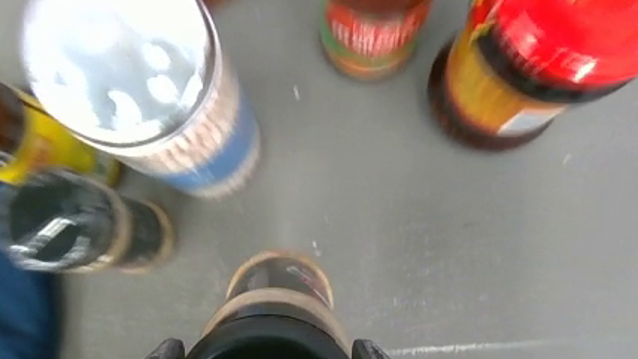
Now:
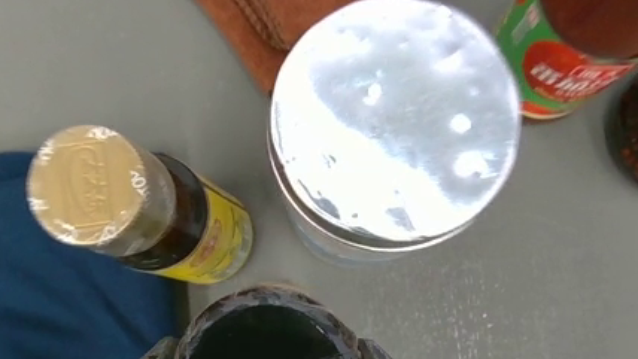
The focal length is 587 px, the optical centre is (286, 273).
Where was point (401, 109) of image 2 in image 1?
[120, 41]
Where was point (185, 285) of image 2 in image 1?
hidden
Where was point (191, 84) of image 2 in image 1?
hidden
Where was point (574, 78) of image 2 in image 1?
[359, 32]
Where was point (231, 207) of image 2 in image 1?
hidden
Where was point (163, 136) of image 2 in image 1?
hidden
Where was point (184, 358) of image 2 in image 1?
on the gripper
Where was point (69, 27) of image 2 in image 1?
out of view
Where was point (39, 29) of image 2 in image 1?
out of view
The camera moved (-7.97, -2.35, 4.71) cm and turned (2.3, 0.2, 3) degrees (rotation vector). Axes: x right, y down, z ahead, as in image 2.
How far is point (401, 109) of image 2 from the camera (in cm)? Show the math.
Match in image 1: (120, 41)
Lens distortion: small
Without the rotation = (120, 41) rotated by (-2.3, -0.2, -3) degrees = (109, 76)
Parallax in x = 109 - 401 = -292 px
Pixels from centre = 109 - 286 = -177 px
Depth = (focal length * move right - pixels from centre * move ahead) / parallax = (587 * (-7.97) - (-177) * 4.71) / (-292) = (-4678.39 - (-833.67)) / (-292) = -3844.72 / (-292) = 13.2 cm
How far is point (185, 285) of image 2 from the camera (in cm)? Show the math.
Match in image 1: hidden, so can't triangulate
Depth ~ 28.0 cm
